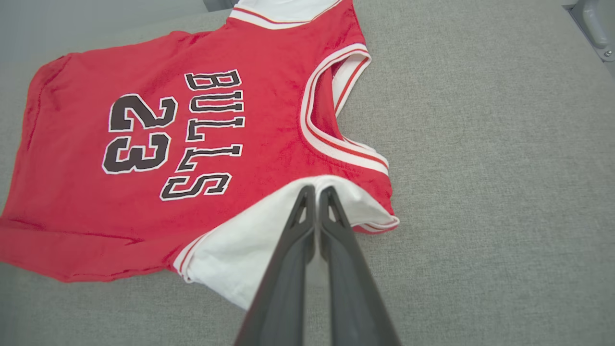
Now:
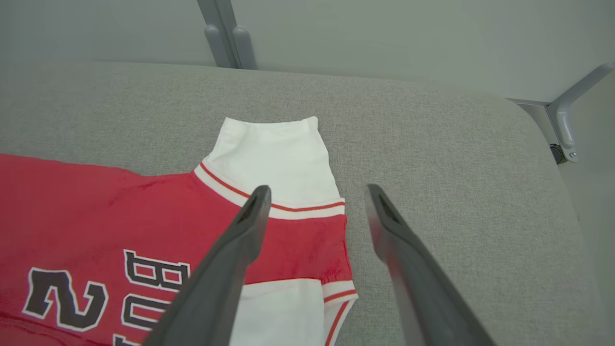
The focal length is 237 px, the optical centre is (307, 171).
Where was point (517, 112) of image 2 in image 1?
out of view
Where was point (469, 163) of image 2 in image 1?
[477, 29]
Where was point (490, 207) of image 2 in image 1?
[504, 63]
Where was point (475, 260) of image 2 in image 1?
[494, 109]
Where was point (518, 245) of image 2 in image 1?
[541, 92]
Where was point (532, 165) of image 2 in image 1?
[547, 23]
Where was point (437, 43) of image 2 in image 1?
out of view
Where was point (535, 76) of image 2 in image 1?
out of view
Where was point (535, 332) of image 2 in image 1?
[573, 168]
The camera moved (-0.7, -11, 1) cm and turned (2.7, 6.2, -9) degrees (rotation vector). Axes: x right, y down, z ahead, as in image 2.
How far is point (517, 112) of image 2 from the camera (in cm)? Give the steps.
Same point in image 1: out of view, so can't triangulate
Depth ≈ 33.8 cm
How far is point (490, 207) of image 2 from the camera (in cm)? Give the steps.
Same point in image 1: (504, 63)
Lens distortion: too large to triangulate
Depth ≈ 25.7 cm
